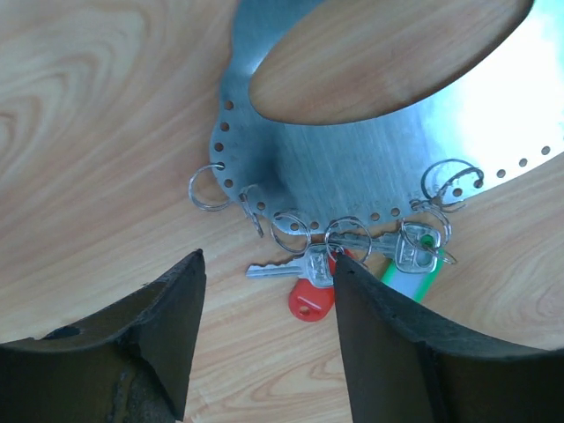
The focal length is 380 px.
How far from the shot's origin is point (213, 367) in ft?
0.768

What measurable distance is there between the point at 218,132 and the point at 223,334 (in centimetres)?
12.0

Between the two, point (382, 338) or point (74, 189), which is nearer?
point (382, 338)

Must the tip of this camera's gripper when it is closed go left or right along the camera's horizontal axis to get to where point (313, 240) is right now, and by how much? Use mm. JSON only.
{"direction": "right", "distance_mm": 21}

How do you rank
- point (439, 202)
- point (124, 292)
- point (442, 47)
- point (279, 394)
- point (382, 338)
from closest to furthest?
1. point (382, 338)
2. point (442, 47)
3. point (439, 202)
4. point (124, 292)
5. point (279, 394)

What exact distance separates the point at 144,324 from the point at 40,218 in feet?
0.534

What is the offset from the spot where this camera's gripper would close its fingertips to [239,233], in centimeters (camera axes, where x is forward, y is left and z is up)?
(4.8, 1.7, 0.8)

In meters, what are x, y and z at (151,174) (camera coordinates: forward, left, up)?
(0.188, 0.065, 0.018)

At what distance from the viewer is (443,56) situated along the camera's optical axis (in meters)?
0.159

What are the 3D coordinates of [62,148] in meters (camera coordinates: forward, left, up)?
(0.187, 0.110, 0.031)

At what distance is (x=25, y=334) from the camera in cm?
23.7

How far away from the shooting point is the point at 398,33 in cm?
15.6

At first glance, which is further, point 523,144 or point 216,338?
point 216,338

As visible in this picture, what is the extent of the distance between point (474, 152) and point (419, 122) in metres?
0.028

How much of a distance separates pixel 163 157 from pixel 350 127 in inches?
3.53

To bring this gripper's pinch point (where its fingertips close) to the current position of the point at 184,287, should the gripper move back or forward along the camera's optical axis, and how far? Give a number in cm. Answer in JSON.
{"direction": "back", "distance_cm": 3.9}

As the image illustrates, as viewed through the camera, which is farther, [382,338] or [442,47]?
[442,47]

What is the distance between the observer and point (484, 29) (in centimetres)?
15.4

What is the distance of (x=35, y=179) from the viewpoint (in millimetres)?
194

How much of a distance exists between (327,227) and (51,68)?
5.88 inches

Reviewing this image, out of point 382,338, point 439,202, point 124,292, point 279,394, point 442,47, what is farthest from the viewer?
point 279,394

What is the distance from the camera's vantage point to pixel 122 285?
21.6 cm

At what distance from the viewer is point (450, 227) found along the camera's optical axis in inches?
7.32

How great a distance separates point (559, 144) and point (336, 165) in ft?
0.310

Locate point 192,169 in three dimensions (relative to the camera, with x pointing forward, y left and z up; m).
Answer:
(0.186, 0.044, 0.020)

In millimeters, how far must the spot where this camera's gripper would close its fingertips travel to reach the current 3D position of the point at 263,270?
55

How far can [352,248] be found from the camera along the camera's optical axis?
7.62 inches
